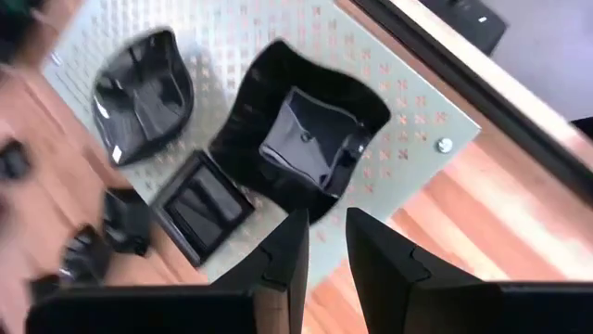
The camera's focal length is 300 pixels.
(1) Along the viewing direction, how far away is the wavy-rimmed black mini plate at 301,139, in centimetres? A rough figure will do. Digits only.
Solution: 19
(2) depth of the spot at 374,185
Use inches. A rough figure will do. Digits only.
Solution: 8
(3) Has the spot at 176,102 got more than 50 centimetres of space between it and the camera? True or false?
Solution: False.
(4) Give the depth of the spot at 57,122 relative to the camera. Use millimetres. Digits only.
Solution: 461
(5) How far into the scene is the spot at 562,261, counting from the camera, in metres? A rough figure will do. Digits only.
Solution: 0.28
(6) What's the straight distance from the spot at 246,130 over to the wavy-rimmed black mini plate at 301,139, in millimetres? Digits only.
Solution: 37
